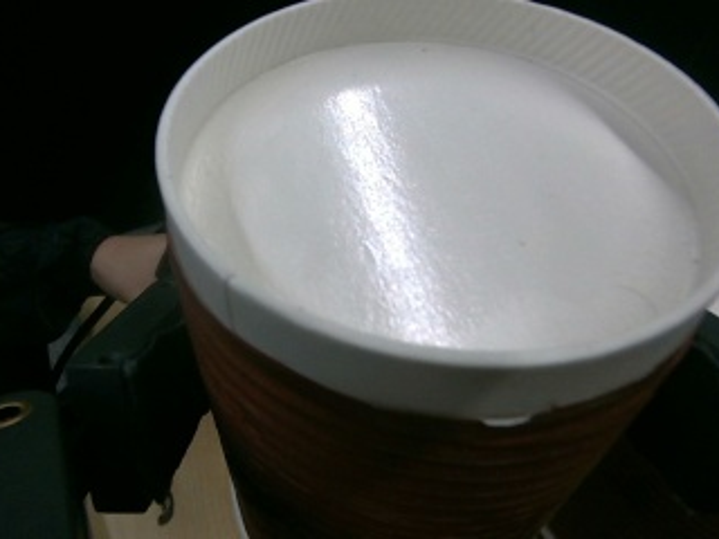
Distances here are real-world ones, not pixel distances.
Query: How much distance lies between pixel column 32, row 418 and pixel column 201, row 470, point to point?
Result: 436 mm
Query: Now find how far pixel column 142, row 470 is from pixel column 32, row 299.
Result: 422 mm
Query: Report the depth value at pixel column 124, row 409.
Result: 67 mm
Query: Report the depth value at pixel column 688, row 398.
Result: 72 mm
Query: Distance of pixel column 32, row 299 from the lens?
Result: 412 mm
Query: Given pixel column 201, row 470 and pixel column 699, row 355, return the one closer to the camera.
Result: pixel column 699, row 355
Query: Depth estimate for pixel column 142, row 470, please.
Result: 70 mm
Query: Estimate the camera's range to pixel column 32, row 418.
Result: 60 mm
